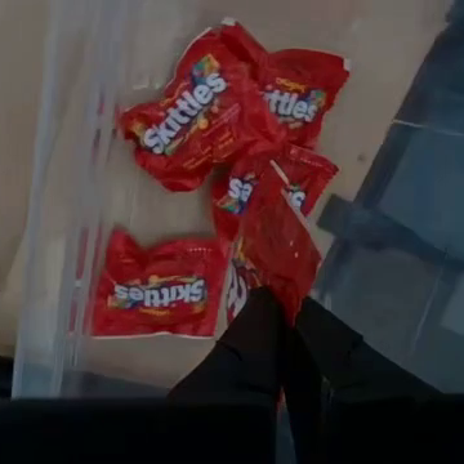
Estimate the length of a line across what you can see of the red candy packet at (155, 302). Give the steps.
Physical size ≈ 6.0 cm
Edge pixels: (152, 334), (161, 244)
Apparent size = √((161 − 152)² + (334 − 244)²) = 90 px
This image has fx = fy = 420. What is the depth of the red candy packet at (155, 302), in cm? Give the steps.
Distance = focal length × physical size / apparent size = 420 × 6.0 / 90 = 28.0 cm
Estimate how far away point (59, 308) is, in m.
0.27
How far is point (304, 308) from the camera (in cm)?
9.0
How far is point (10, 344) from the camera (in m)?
0.26
